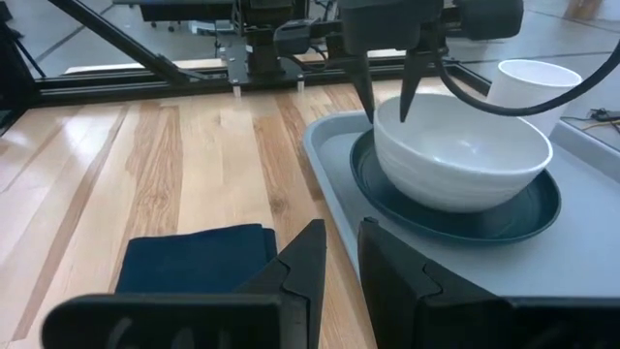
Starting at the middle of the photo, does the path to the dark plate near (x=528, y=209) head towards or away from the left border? away from
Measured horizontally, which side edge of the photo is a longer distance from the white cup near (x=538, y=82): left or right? left
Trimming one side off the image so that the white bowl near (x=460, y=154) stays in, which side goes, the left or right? left
